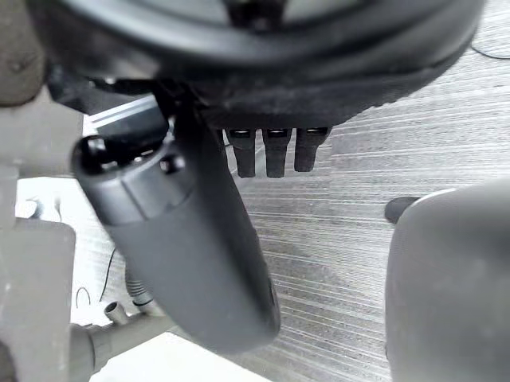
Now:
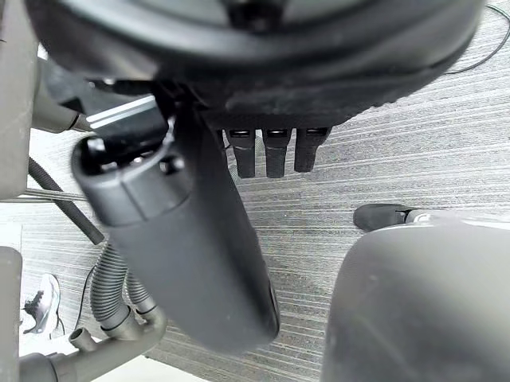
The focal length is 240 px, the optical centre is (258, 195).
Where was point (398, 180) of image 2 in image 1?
[438, 173]
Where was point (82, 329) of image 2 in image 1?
[116, 303]
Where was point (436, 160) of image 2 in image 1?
[482, 154]
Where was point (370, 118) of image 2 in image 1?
[412, 105]
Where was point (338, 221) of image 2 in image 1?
[367, 213]
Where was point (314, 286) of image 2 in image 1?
[336, 277]
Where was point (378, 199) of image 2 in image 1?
[414, 192]
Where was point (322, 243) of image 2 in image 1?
[348, 235]
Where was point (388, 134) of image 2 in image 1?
[431, 124]
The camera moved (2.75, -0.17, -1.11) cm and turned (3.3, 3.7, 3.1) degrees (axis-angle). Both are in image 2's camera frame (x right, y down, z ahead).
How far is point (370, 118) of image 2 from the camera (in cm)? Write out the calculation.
Match in image 1: (412, 105)
Lens distortion: small
Without the rotation = (412, 105) rotated by (-3.3, -3.7, -3.1) degrees = (384, 116)
Parallax in x = 384 − 370 = 14 px
Pixels from centre = 384 − 258 = 126 px
Depth = (focal length × move right − pixels from centre × move ahead) / parallax = (240 × 2.75 − 126 × (-1.11)) / 14 = (660 − (-139.86)) / 14 = 799.86 / 14 = 57.1 cm
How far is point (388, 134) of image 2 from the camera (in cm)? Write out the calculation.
Match in image 1: (431, 124)
Lens distortion: small
Without the rotation = (431, 124) rotated by (-3.3, -3.7, -3.1) degrees = (403, 133)
Parallax in x = 403 − 388 = 15 px
Pixels from centre = 403 − 258 = 145 px
Depth = (focal length × move right − pixels from centre × move ahead) / parallax = (240 × 2.75 − 145 × (-1.11)) / 15 = (660 − (-160.95)) / 15 = 820.95 / 15 = 54.7 cm
